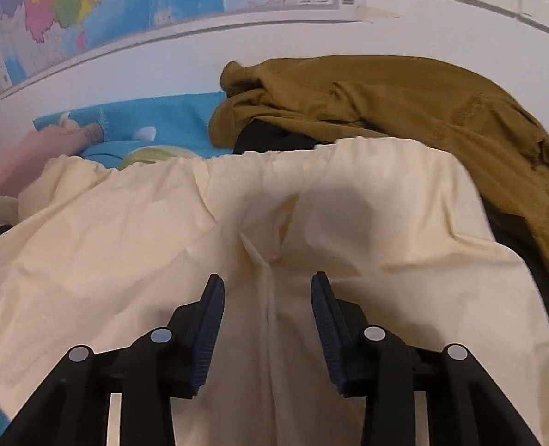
What's the depth to the olive-brown garment at (428, 120)? Answer in cm. Round it. Say it as you would aloud.
nineteen centimetres
Please report the distance between the lens and the spot at (438, 370). Answer in cm. Round it. Say it as you would aloud.
six centimetres
Depth of the spot at (410, 38) from the viewer? Answer in cm. Round it. Say it as you would aloud.
twenty-three centimetres
Identify the one closer to the camera: the spot at (143, 36) or the spot at (499, 203).
the spot at (499, 203)
Is the spot at (441, 90) out past 50 centimetres from the camera? Write 1 for yes and 0 for no.
0
From where this photo was taken, how far away is the spot at (120, 65)? Answer in cm. Round it. Say it as you would aloud.
thirty-four centimetres
Measure how far the spot at (143, 36) and the olive-brown garment at (428, 120) are from each other. Answer in cm. Round it. Say it as you would aloud.
thirty-six centimetres
Where along the depth axis is the spot at (265, 117), counting from the camera? Answer in cm. Round it. Say it as you would aloud.
twenty-five centimetres
